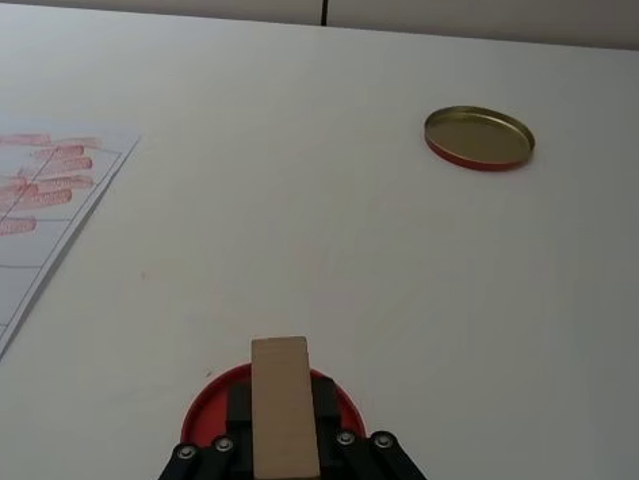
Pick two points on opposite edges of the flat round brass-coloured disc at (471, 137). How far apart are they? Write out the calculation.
Actual size ≈ 6.4 cm
Edge pixels: (424, 128), (533, 149)
Size in the image = √((533 - 424)² + (149 - 128)²) = 111 px
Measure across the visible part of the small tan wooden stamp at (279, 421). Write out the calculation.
Actual size ≈ 1.8 cm
Edge pixels: (252, 423), (314, 419)
Size in the image = √((314 - 252)² + (423 - 419)²) = 62 px
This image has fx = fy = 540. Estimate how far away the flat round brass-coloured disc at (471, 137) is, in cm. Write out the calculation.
Distance from the camera = focal length × actual size / size in the image = 540 × 6.4 / 111 = 31.1 cm
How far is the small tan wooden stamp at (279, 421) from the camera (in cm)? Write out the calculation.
Distance from the camera = focal length × actual size / size in the image = 540 × 1.8 / 62 = 15.7 cm
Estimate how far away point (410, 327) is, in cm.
22.6
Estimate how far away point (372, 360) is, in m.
0.215
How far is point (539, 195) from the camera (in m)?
0.289
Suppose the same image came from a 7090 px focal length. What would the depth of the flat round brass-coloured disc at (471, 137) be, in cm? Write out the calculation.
Distance from the camera = focal length × actual size / size in the image = 7090 × 6.4 / 111 = 408.8 cm
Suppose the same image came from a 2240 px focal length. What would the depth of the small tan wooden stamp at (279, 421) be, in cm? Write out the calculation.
Distance from the camera = focal length × actual size / size in the image = 2240 × 1.8 / 62 = 65.0 cm
